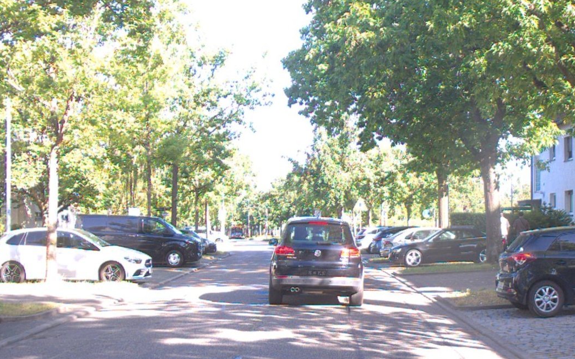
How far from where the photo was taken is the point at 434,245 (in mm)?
33067

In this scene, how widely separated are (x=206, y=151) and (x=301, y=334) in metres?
32.9

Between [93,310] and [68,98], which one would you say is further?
[68,98]

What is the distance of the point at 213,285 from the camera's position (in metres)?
23.1

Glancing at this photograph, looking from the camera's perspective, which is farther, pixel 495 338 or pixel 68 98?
pixel 68 98

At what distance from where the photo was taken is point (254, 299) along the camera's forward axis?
1795 cm

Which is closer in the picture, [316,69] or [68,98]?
[68,98]

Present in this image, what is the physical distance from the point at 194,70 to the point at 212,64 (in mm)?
1051

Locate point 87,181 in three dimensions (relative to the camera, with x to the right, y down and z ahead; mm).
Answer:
(-9413, 118, 42789)

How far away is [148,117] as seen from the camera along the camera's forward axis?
38503mm

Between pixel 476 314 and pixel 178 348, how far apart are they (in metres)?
6.60

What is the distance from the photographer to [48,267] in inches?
900

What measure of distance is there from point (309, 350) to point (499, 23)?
11.6 metres

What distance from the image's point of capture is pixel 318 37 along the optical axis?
34.4 meters

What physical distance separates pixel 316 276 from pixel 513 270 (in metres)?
3.54

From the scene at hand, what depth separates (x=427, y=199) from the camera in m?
72.6

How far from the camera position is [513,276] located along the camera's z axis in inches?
588

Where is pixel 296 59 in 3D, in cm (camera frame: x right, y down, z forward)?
(34, -419, 3304)

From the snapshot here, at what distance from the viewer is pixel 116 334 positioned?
12.9 m

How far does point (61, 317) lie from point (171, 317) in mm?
1961

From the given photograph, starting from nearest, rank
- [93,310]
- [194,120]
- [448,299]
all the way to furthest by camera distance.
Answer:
[93,310]
[448,299]
[194,120]

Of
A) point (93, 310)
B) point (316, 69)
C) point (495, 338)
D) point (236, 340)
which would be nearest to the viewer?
point (236, 340)

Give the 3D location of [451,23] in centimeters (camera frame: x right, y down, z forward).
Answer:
(320, -290, 1734)
